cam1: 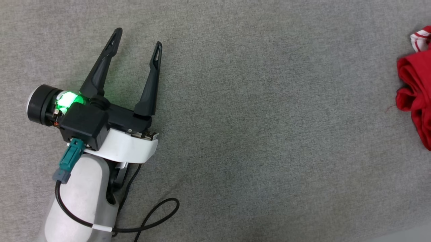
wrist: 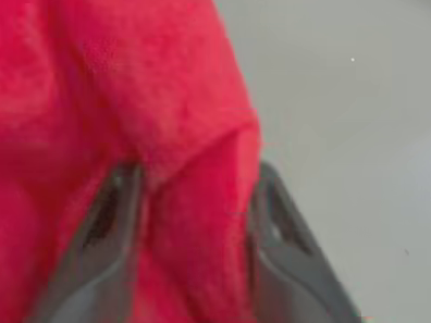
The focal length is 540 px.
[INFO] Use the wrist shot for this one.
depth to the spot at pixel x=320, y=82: 26 inches.
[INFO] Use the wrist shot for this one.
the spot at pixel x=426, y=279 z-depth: 26 inches.
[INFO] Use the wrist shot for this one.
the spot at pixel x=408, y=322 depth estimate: 25 inches.
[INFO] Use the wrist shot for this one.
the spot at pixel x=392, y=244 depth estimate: 25 inches.
